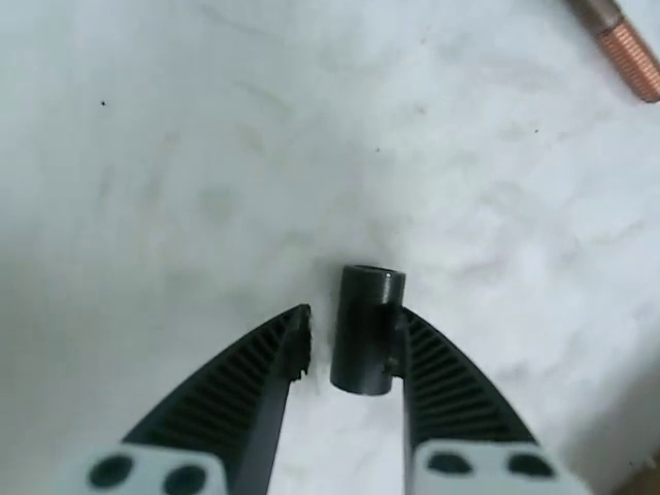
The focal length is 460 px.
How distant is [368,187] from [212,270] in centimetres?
5.0

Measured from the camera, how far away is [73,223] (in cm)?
12.5

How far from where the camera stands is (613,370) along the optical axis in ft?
0.47

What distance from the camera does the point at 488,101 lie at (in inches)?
5.30

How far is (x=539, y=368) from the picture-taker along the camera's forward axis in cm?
14.1

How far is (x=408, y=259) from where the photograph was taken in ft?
0.44

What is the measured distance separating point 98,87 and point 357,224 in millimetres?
78

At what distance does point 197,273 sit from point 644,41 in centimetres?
14.2

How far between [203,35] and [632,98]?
0.411 feet

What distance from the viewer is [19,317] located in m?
0.12

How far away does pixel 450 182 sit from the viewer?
0.442ft

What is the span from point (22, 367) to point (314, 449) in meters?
0.08

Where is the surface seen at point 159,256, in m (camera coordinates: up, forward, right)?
(-0.002, 0.128, -0.049)

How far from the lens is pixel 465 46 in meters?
0.13

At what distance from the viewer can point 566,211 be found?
0.14m

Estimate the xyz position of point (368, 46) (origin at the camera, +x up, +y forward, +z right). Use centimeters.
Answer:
(5.6, 13.0, 0.8)

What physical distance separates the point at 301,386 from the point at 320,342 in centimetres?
1.3

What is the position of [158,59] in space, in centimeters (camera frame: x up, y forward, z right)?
(5.0, 12.5, -4.8)
